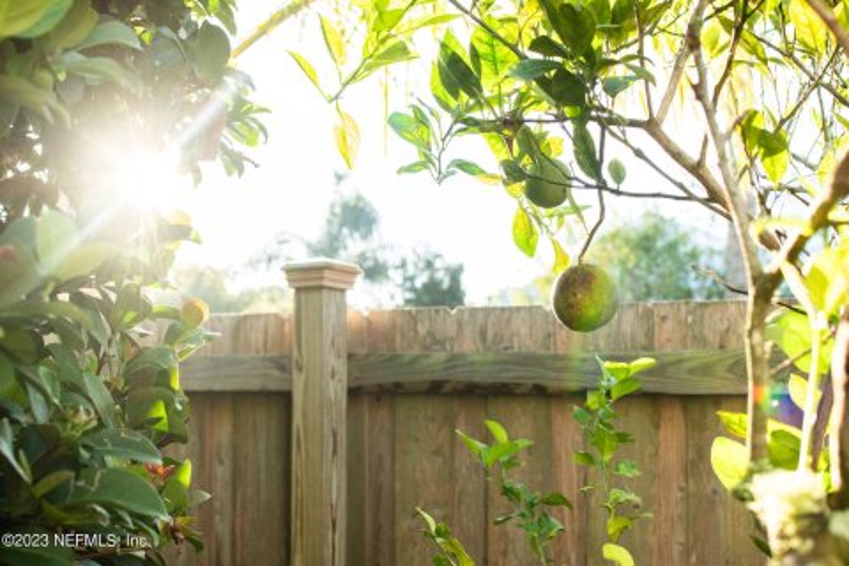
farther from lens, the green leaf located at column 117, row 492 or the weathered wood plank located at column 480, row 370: the weathered wood plank
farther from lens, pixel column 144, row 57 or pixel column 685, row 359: pixel column 685, row 359
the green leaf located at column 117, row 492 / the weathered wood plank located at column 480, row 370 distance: 5.7 feet
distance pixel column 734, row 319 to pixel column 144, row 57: 5.3 feet
